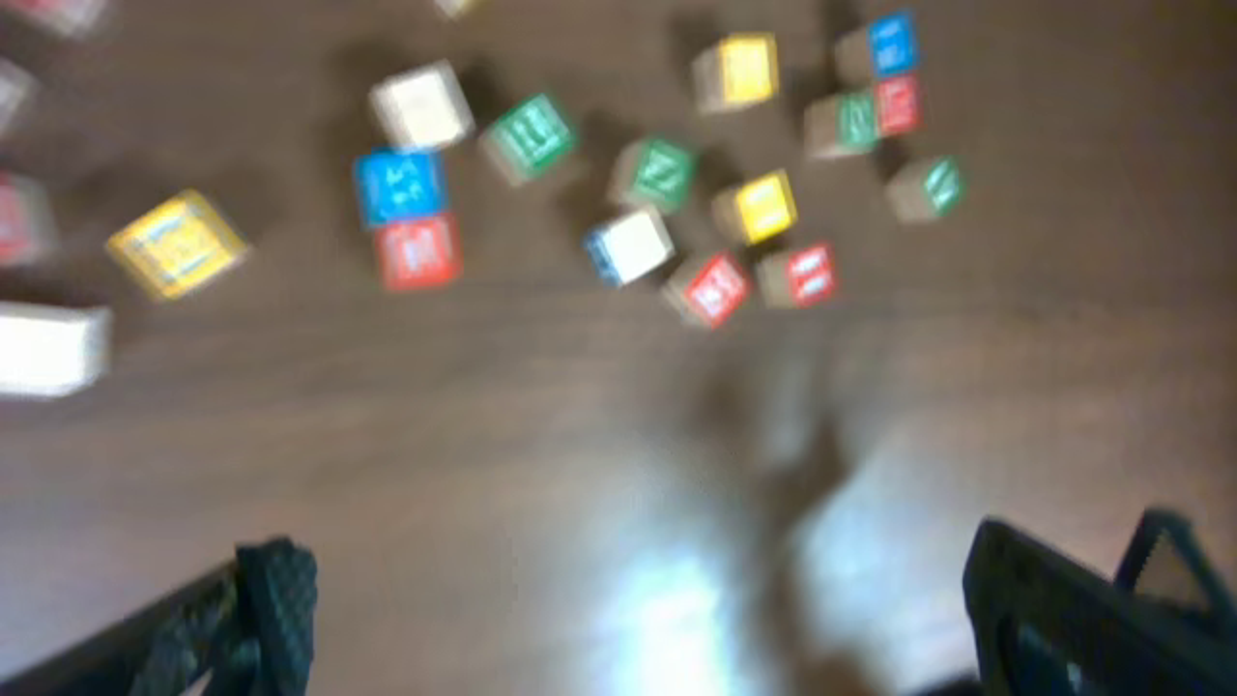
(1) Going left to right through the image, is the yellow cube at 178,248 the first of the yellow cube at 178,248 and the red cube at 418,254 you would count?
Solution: yes
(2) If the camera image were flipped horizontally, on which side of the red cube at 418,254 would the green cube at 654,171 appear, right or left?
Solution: left
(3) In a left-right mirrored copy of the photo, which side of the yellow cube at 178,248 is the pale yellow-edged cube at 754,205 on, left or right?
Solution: left
